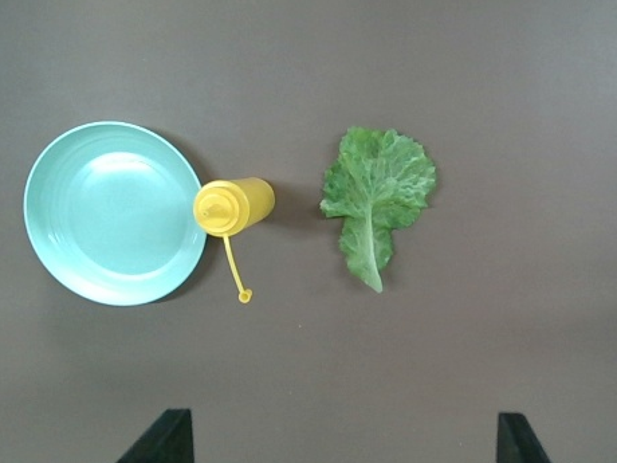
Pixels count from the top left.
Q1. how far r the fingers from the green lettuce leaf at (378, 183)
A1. Estimated at 15.9 inches.

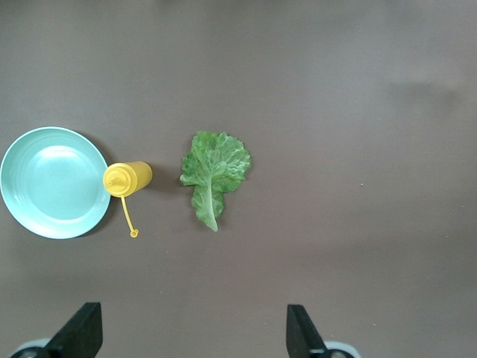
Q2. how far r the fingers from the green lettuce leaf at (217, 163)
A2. Estimated at 16.0 inches.

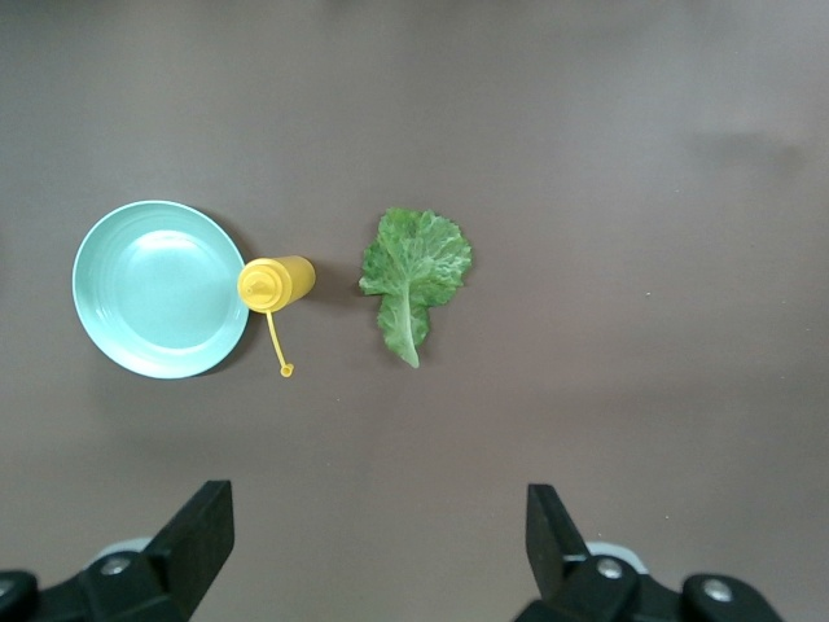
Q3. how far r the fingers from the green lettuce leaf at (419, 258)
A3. Estimated at 16.0 inches.

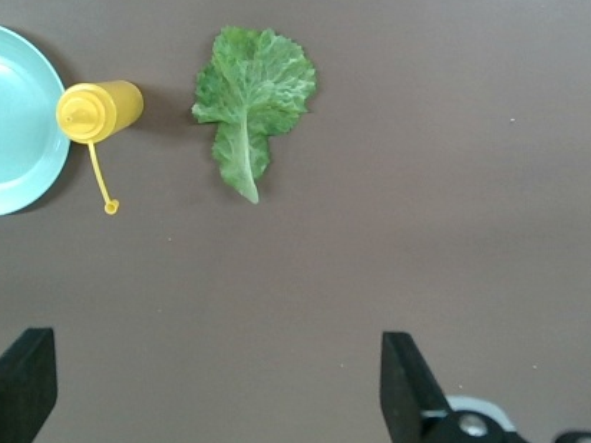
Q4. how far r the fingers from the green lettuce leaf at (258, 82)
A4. Estimated at 16.0 inches.

